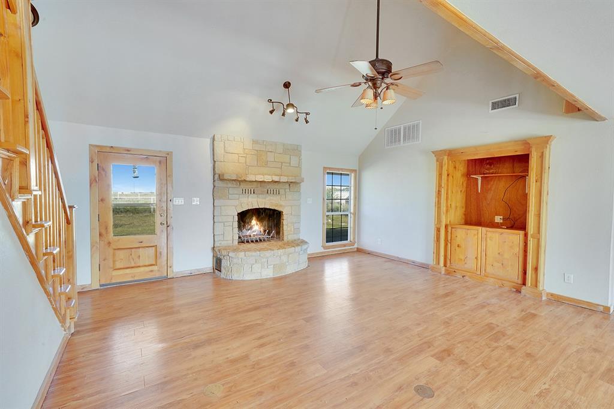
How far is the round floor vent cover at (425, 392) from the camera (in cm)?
202.5
